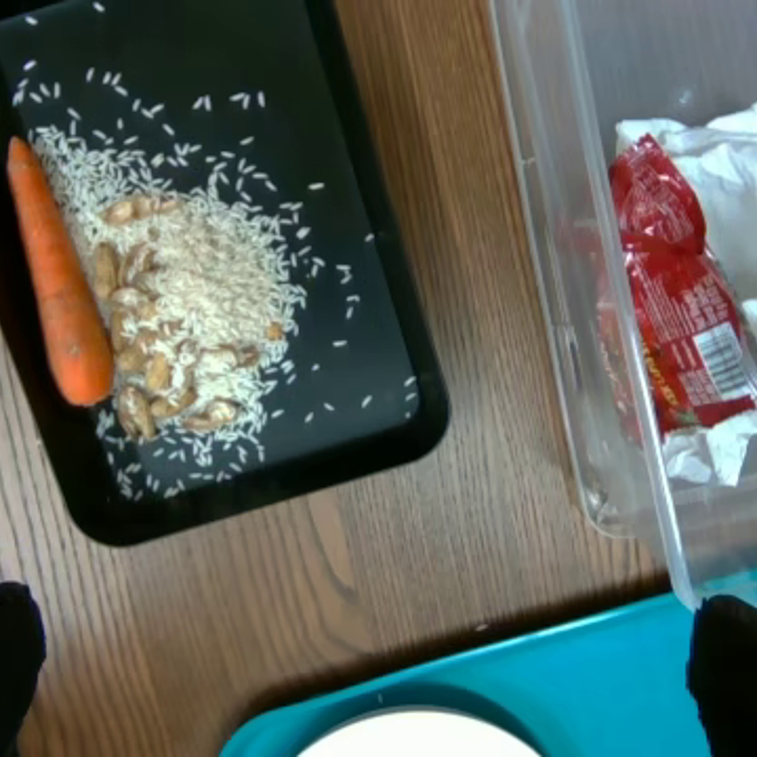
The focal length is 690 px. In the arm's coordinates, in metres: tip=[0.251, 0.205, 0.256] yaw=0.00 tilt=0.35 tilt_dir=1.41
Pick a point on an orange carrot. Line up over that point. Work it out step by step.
Orange carrot: at (55, 276)
Spot straight below the gripper: (336, 389)
Error right in the image: about -0.134 m
Error up in the image: about 0.055 m
Image right, in the arm's axes = (cos(yaw), sin(yaw)) = (cos(0.00), sin(0.00)) = (1.000, 0.000)
Image up, in the arm's axes = (-sin(yaw), cos(yaw)) = (0.000, 1.000)
Move = error right * image right + error up * image up = -0.134 * (1.000, 0.000) + 0.055 * (0.000, 1.000) = (-0.134, 0.055) m
Target = tip + move = (0.251, 0.205) + (-0.134, 0.055) = (0.117, 0.260) m
Length of the move = sqrt((-0.134)^2 + 0.055^2) = 0.145 m
Lined up to begin with (within 0.02 m)? 0.145 >= 0.02, so no
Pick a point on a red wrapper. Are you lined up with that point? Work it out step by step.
Red wrapper: at (682, 316)
Spot straight below the gripper: (336, 389)
Error right in the image: about 0.159 m
Error up in the image: about 0.041 m
Image right, in the arm's axes = (cos(yaw), sin(yaw)) = (cos(0.00), sin(0.00)) = (1.000, 0.000)
Image up, in the arm's axes = (-sin(yaw), cos(yaw)) = (0.000, 1.000)
Move = error right * image right + error up * image up = 0.159 * (1.000, 0.000) + 0.041 * (0.000, 1.000) = (0.159, 0.041) m
Target = tip + move = (0.251, 0.205) + (0.159, 0.041) = (0.410, 0.246) m
Length of the move = sqrt(0.159^2 + 0.041^2) = 0.164 m
Lined up (within 0.02 m)? 0.164 >= 0.02, so no
